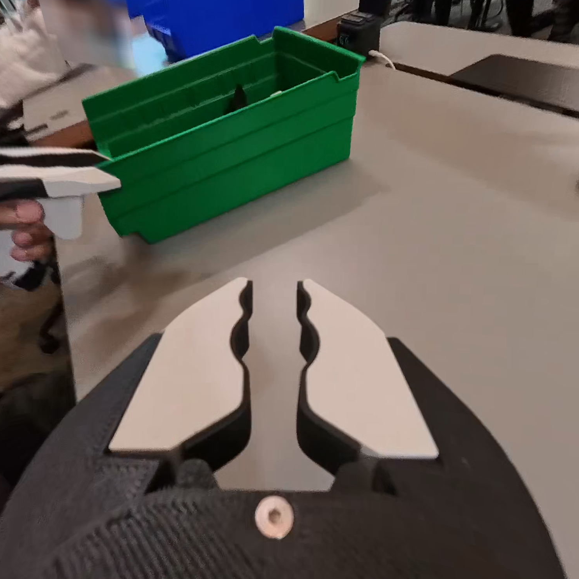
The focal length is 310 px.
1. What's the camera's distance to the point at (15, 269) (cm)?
~27.4 cm
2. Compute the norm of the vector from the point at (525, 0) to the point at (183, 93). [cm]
~233.9 cm
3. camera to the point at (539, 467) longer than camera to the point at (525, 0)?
No
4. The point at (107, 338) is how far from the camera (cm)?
~27.8 cm
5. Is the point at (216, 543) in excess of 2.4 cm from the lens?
Yes
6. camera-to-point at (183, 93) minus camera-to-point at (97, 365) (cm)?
~16.2 cm
